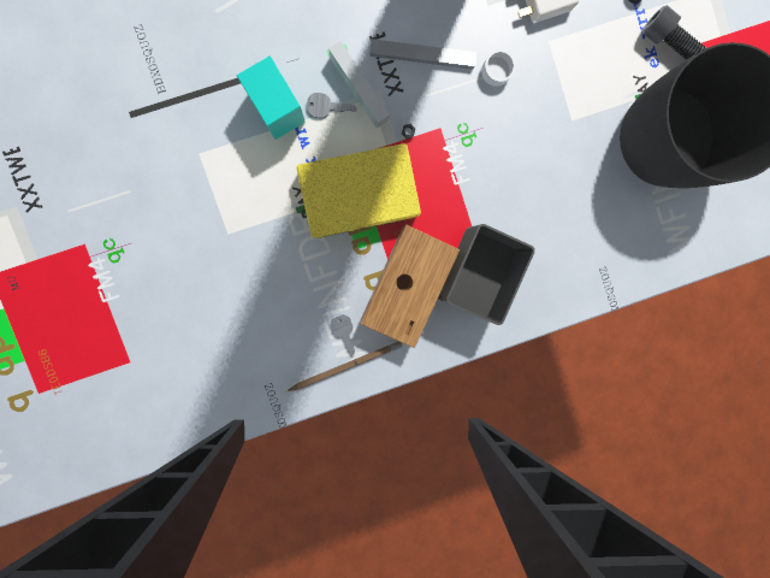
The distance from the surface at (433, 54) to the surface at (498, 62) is 0.07 metres.
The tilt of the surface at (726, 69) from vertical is 3°.
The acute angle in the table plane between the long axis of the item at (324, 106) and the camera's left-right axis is 5°.
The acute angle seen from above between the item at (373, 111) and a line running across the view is 56°.
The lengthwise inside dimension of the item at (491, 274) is 0.08 metres.
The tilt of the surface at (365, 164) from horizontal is 0°.
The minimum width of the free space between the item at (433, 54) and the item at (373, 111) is 0.02 metres.
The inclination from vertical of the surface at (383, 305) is 90°.
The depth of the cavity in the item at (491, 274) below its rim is 0.05 metres.
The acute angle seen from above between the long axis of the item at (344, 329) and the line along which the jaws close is 70°.
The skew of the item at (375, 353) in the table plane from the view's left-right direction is 22°.
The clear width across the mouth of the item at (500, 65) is 0.03 metres.
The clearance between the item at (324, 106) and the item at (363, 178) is 0.05 metres.
